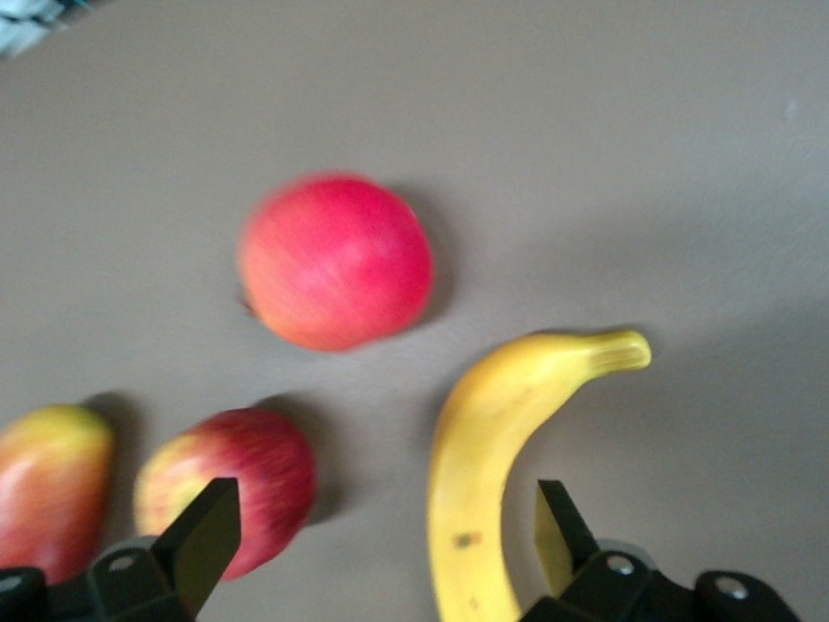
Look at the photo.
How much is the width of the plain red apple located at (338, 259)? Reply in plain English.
Around 0.071 m across.
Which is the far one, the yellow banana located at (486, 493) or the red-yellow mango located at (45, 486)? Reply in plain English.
That's the red-yellow mango.
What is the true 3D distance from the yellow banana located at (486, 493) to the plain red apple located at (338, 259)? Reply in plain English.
Estimated: 0.113 m.
